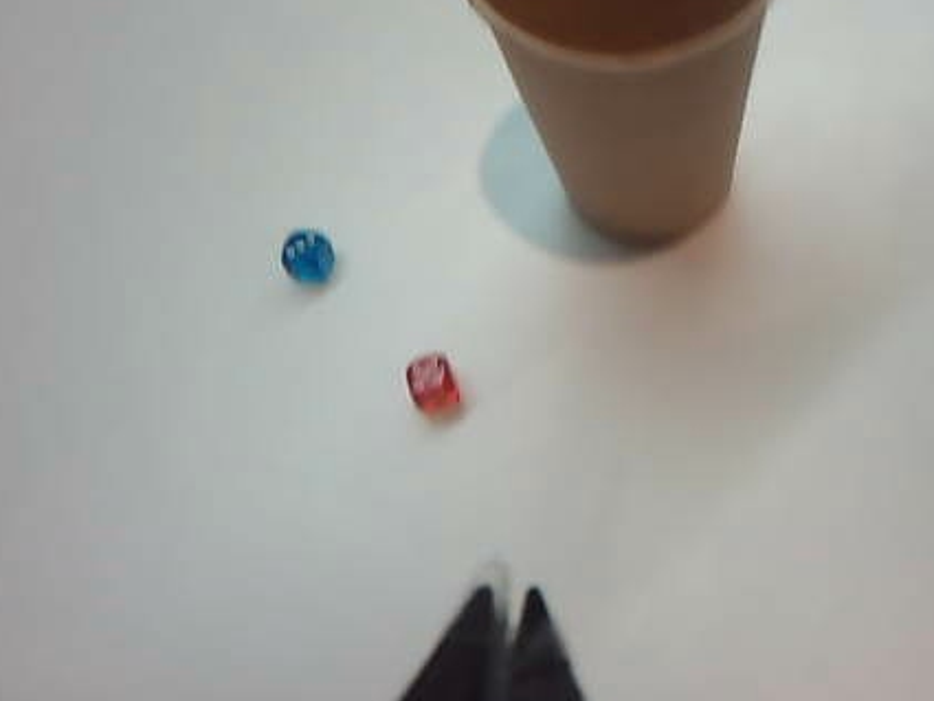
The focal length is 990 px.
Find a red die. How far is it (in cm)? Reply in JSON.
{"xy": [434, 381], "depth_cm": 26.8}
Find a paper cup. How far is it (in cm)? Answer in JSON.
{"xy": [629, 40], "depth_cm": 29.5}
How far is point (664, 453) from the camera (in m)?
0.262
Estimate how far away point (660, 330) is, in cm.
28.2
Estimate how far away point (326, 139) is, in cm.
33.6
